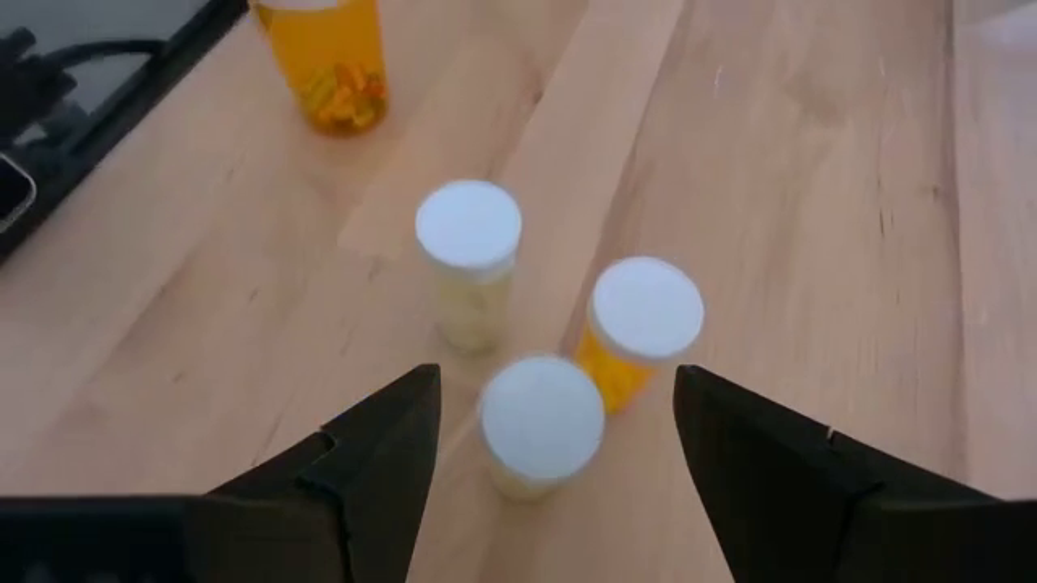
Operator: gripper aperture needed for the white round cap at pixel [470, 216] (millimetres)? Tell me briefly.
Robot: 26 mm, roughly.
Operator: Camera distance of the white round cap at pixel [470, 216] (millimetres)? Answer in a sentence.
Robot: The white round cap at pixel [470, 216] sits about 131 mm away.
